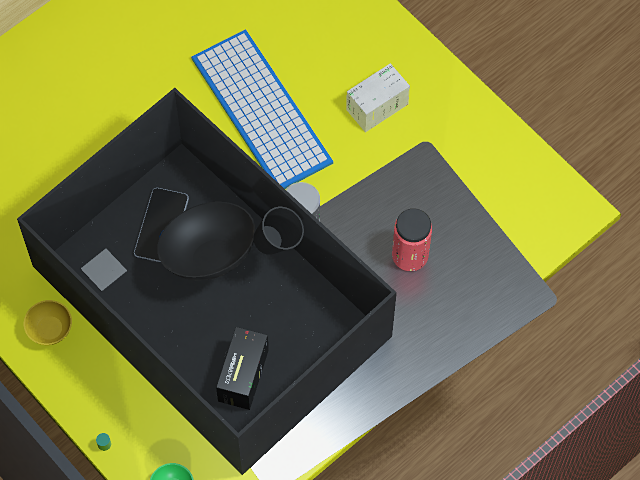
Give an estimate of the distance between the keyboard located at (262, 109) and the surface at (97, 307). Round it.
2 feet
How far does the camera sit from the bowl located at (47, 322)? Round it.
12 feet
Determine the distance from the bowl located at (47, 322) to the phone located at (157, 220). Round it.
1 foot
